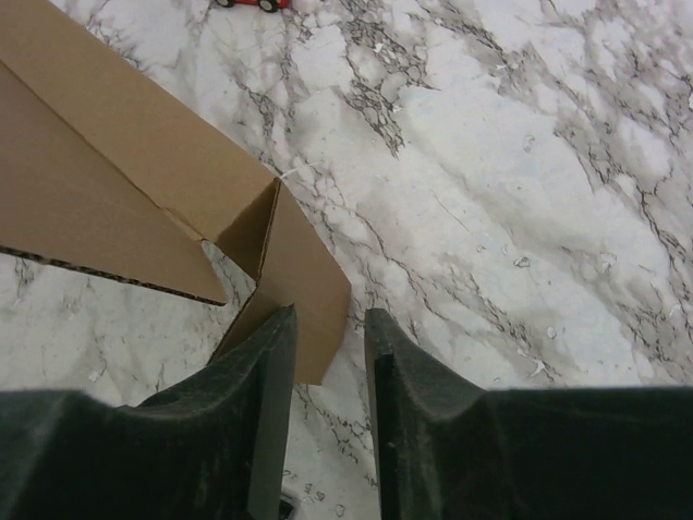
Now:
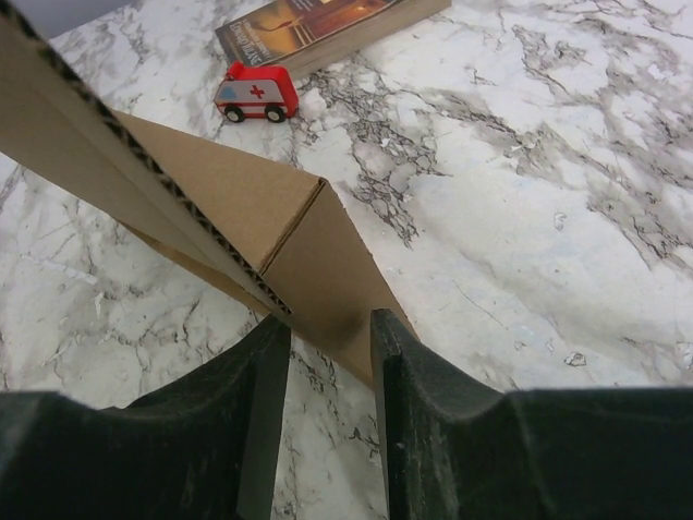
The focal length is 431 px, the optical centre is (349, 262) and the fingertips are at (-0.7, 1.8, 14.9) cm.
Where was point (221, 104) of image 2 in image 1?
out of view
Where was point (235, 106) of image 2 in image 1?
out of view
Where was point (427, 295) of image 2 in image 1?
[409, 202]
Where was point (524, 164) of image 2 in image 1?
[506, 84]
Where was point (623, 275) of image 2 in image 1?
[571, 195]
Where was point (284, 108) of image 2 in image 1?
out of view
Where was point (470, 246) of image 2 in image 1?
[448, 160]
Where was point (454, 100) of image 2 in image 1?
[449, 8]
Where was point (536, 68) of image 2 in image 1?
out of view
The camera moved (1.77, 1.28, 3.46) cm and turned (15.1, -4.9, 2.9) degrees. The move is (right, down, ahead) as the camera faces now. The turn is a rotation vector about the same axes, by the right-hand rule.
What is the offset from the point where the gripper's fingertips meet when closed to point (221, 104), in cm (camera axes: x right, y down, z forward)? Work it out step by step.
Same point in image 1: out of view, so can't triangulate
Depth ~ 34.8 cm
Right of the camera ~ -10.4 cm
Down from the camera ~ -12.9 cm
Offset = (right, down, depth) - fingertips = (-10.4, -12.9, 34.8) - (-0.7, 1.8, 14.9) = (-9.7, -14.7, 19.9) cm
Is that point where the fingertips would close? no
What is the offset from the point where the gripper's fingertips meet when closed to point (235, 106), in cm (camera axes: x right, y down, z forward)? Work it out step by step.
Same point in image 1: out of view, so can't triangulate
Depth ~ 34.6 cm
Right of the camera = (x - centre x) * depth / focal length = (235 - 349) * 34.6 / 431 = -9.2 cm
Down from the camera = (y - centre y) * depth / focal length = (106 - 262) * 34.6 / 431 = -12.5 cm
Offset = (right, down, depth) - fingertips = (-9.2, -12.5, 34.6) - (-0.7, 1.8, 14.9) = (-8.5, -14.3, 19.7) cm
Is that point where the fingertips would close? no
